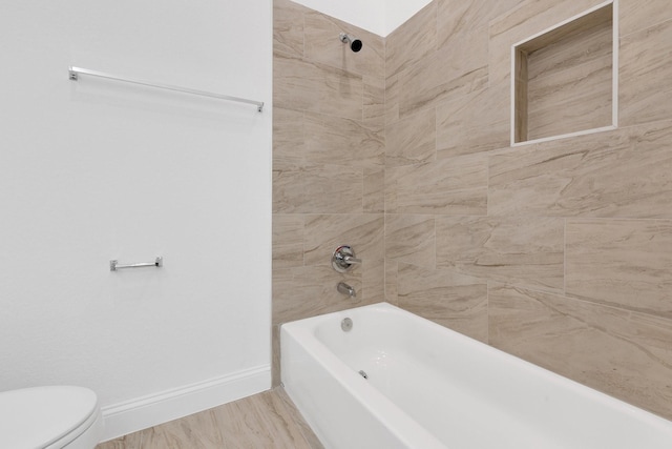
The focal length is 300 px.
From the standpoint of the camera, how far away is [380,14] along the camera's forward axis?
6.72 feet

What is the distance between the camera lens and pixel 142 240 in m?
1.40

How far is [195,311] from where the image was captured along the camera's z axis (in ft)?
5.05

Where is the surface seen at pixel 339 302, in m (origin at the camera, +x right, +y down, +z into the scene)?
(0.02, 0.50, 1.94)

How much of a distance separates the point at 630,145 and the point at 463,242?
0.73 meters

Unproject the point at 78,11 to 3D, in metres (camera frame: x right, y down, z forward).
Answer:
(-1.06, -0.87, 1.25)

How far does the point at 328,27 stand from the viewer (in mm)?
1835

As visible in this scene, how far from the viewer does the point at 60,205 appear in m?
1.24

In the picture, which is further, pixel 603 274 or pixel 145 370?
pixel 145 370

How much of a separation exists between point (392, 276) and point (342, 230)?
1.54ft

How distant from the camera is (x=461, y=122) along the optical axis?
1.55 metres

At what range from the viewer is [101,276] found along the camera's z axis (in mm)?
1324

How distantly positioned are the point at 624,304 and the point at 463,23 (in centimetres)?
141

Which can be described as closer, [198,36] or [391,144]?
[198,36]

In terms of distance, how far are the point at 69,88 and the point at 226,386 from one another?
1.54 m

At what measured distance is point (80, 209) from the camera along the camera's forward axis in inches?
50.1

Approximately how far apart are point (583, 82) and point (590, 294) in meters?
0.82

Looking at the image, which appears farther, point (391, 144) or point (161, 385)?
point (391, 144)

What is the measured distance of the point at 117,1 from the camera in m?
1.32

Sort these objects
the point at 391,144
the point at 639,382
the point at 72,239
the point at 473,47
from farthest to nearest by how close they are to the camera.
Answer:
1. the point at 391,144
2. the point at 473,47
3. the point at 72,239
4. the point at 639,382

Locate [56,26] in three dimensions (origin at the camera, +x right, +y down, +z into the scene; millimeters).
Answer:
(-1117, -788, 1218)

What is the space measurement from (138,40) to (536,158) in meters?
1.80

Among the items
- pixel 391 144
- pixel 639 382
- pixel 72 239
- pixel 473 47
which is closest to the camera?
pixel 639 382
